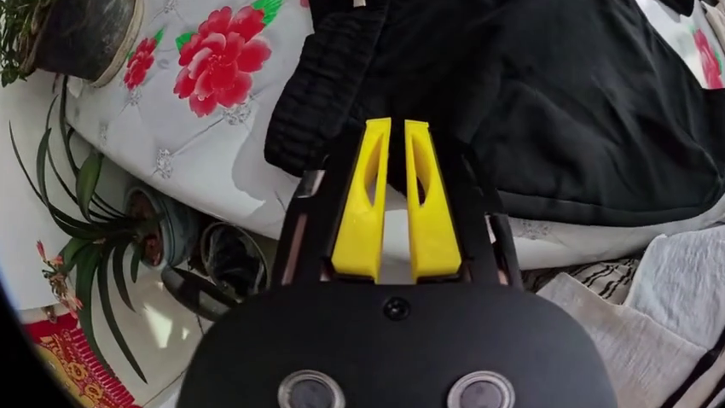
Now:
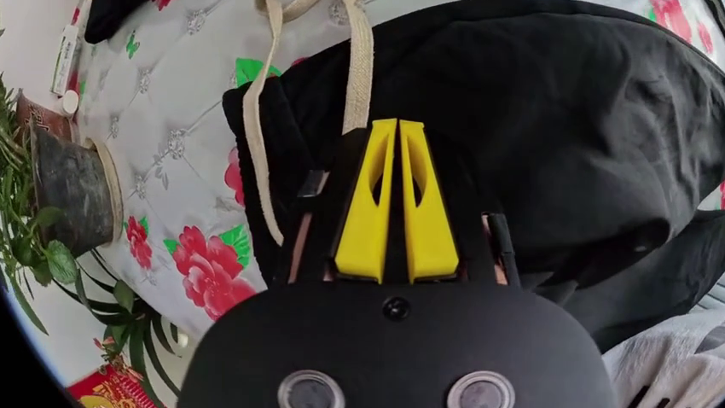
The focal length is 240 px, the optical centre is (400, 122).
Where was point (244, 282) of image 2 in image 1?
[258, 42]
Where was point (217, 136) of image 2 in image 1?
out of view
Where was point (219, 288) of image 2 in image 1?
[223, 62]
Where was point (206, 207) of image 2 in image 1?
out of view
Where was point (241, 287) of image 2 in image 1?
[252, 48]
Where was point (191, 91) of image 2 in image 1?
out of view
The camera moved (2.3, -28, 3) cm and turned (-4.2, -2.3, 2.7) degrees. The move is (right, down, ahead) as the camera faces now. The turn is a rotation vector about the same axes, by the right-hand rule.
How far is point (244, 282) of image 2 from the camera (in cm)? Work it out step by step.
In image 1: (258, 42)
Lens distortion: too large to triangulate
Depth ≈ 20.1 cm
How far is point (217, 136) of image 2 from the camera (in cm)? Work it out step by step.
In image 1: out of view, so can't triangulate
Depth ≈ 21.2 cm
